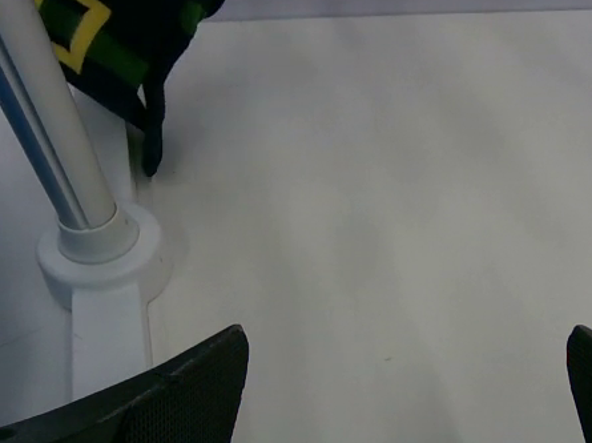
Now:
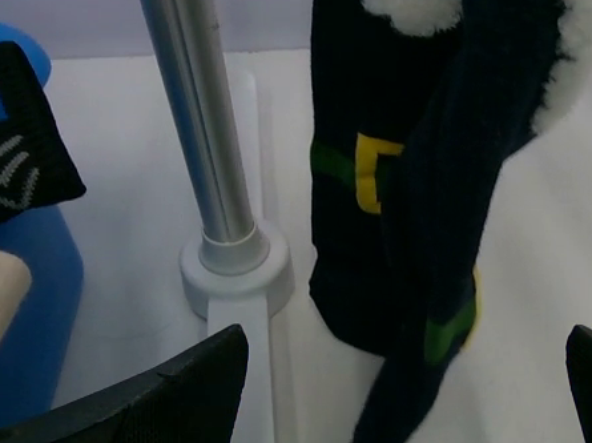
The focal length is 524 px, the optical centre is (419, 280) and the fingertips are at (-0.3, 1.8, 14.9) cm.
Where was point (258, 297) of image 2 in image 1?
[130, 283]
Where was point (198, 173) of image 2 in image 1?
[39, 158]
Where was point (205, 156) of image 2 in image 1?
[42, 141]
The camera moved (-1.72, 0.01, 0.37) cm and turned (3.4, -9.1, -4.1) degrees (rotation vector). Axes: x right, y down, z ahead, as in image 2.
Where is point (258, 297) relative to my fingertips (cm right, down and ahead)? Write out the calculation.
Same point in image 1: (130, 283)
Lens distortion: small, but there's too little parallax to triangulate reliably
Estimated depth ~ 27.1 cm
Right of the camera = (x - centre x) * depth / focal length = (258 - 419) * 27.1 / 524 = -8.3 cm
Down from the camera = (y - centre y) * depth / focal length = (297 - 280) * 27.1 / 524 = 0.9 cm
Offset = (right, down, depth) - fingertips = (-8.3, 0.9, 27.1) - (-0.3, 1.8, 14.9) = (-8.0, -0.9, 12.2) cm
If I closed now, would that point be between the fingertips? no
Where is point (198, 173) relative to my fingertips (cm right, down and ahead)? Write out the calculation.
Same point in image 1: (39, 158)
Lens distortion: small, but there's too little parallax to triangulate reliably
Estimated depth ~ 22.1 cm
Right of the camera = (x - centre x) * depth / focal length = (198 - 419) * 22.1 / 524 = -9.3 cm
Down from the camera = (y - centre y) * depth / focal length = (173 - 280) * 22.1 / 524 = -4.5 cm
Offset = (right, down, depth) - fingertips = (-9.3, -4.5, 22.1) - (-0.3, 1.8, 14.9) = (-9.0, -6.3, 7.2) cm
If I closed now, would that point be between the fingertips? no
